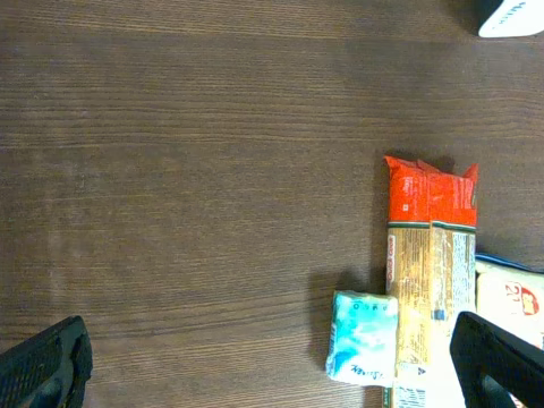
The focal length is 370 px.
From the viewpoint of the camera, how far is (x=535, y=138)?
401 millimetres

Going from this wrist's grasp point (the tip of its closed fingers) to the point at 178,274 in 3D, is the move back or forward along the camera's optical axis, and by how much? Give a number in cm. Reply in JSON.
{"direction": "forward", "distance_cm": 22.4}

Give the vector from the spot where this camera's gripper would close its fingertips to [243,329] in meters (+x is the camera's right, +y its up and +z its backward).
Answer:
(-0.025, -0.076, -0.229)

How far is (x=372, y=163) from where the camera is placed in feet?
1.19

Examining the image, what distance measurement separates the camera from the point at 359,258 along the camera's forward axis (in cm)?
35.0

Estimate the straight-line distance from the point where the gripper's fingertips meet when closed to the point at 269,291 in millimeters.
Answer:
241

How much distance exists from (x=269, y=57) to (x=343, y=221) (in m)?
0.17

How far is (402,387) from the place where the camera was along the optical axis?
0.32 metres

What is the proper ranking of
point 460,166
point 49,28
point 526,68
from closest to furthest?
point 49,28 < point 460,166 < point 526,68

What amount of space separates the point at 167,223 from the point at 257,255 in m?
0.09

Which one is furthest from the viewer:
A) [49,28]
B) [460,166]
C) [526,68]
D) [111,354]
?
[526,68]

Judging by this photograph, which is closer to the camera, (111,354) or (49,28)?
(111,354)

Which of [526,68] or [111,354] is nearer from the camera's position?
[111,354]

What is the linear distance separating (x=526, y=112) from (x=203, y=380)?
433 millimetres

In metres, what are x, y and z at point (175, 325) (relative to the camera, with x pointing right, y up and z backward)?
(-0.083, -0.104, -0.314)

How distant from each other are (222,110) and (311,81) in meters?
0.09

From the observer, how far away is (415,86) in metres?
0.38

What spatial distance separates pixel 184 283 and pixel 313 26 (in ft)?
0.92

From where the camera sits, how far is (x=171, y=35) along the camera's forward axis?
0.34 meters

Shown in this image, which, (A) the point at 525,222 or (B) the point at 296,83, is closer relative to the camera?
(B) the point at 296,83

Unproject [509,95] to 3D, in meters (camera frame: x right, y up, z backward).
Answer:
(0.262, 0.119, -0.401)

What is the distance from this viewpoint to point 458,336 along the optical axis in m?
0.09

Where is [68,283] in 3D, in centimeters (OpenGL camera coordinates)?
(-16.9, -6.6, -30.3)

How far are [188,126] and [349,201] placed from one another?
0.17 meters

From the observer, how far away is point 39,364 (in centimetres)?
7.9

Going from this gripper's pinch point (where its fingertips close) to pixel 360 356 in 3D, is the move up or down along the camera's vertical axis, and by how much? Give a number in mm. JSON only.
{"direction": "down", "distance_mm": 95}

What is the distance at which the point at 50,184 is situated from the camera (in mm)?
310
